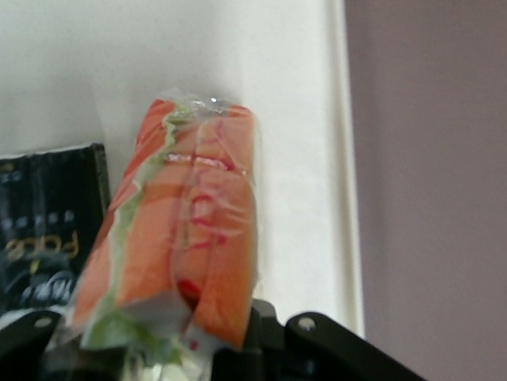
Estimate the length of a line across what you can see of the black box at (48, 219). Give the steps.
Real span ≈ 6.8 cm
Opposite edges: (38, 152), (61, 305)
Span in the image = √((61 - 38)² + (305 - 152)²) = 155 px
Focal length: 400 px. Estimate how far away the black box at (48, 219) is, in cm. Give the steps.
Depth = focal length × real span / span in the image = 400 × 6.8 / 155 = 17.5 cm
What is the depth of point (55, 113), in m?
0.20
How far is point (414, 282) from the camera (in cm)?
21.0
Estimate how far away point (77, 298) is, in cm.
8.8
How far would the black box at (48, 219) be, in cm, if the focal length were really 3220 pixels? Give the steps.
Depth = focal length × real span / span in the image = 3220 × 6.8 / 155 = 141.3 cm
